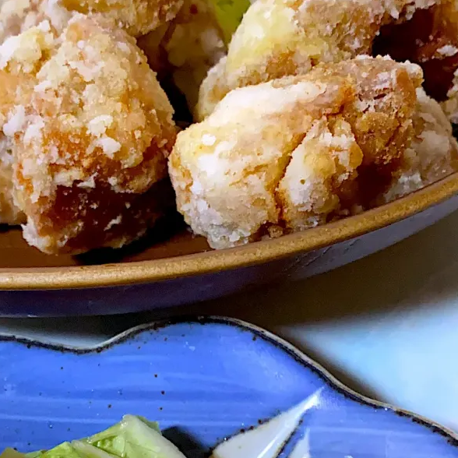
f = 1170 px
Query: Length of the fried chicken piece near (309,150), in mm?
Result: 57 mm
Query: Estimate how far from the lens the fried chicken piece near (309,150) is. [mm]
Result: 234 mm
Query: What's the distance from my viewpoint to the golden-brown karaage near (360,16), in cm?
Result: 25.9 cm
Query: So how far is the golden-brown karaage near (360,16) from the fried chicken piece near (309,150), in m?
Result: 0.044 m
